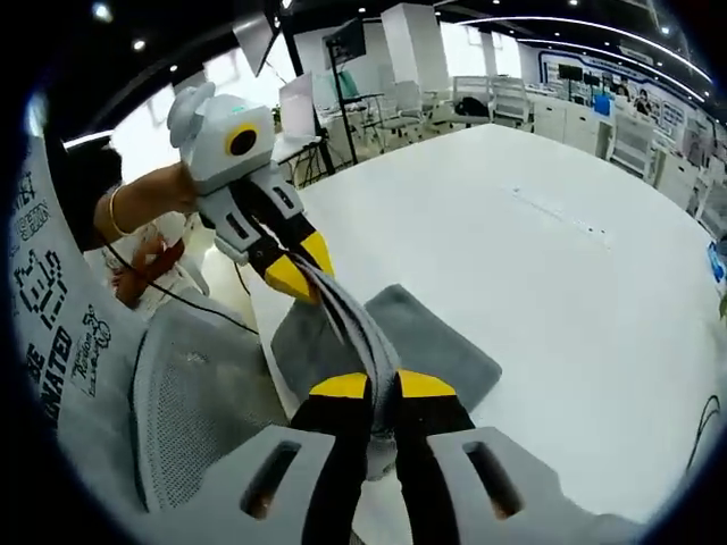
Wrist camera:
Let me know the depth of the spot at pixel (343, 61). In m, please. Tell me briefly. Somewhere near 1.38 m.
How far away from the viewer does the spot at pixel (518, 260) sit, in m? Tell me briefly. Somewhere near 0.33 m.
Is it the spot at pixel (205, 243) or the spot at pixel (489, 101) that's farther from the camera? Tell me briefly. The spot at pixel (205, 243), by depth.
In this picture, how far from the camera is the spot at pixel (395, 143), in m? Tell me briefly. About 3.17 m from the camera.
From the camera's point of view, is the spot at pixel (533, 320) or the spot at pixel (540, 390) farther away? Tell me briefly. the spot at pixel (533, 320)
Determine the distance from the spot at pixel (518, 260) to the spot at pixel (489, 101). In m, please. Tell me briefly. It's about 2.79 m.
